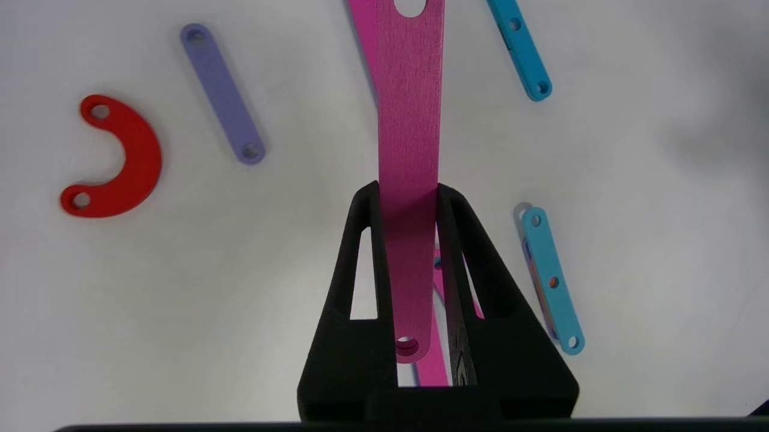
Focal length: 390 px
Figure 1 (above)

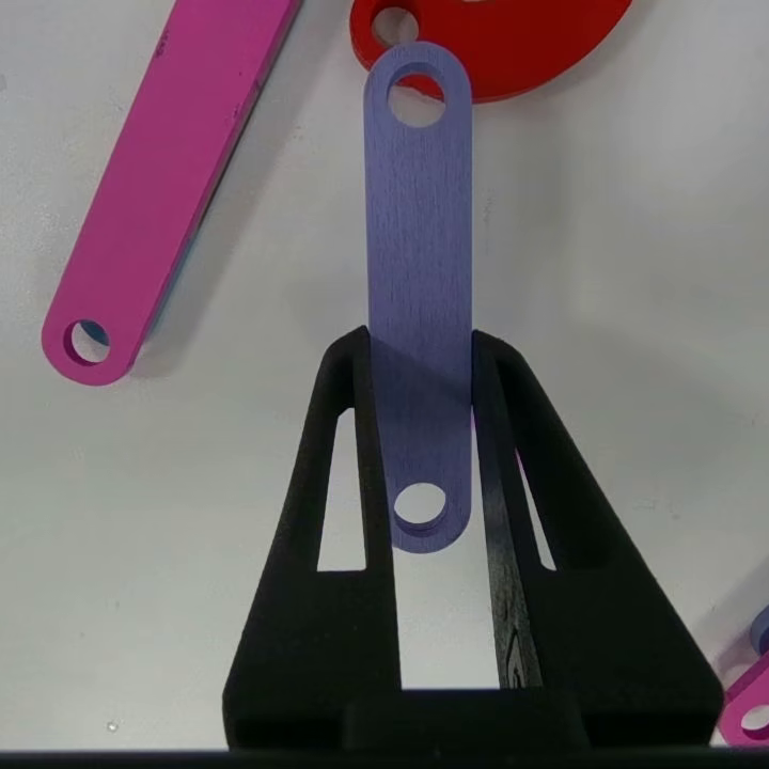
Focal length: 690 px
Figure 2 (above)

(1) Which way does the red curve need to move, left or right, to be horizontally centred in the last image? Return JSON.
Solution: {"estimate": "left"}
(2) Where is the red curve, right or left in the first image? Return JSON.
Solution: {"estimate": "left"}
